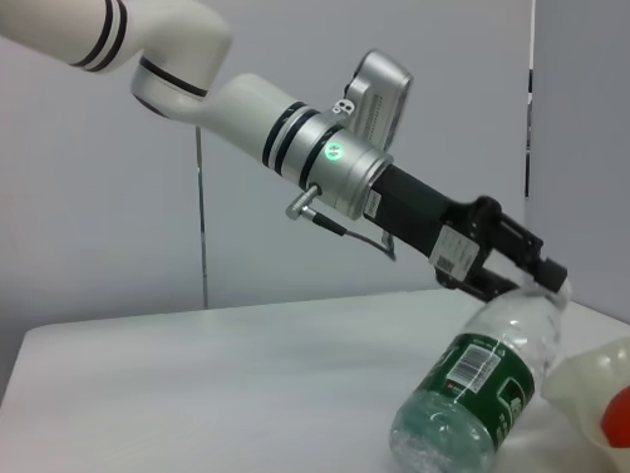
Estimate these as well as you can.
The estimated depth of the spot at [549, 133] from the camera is 35.4 inches.
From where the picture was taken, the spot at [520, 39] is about 36.2 inches away.
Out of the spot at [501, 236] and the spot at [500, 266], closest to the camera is the spot at [501, 236].
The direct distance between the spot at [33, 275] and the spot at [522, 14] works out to 25.3 inches.
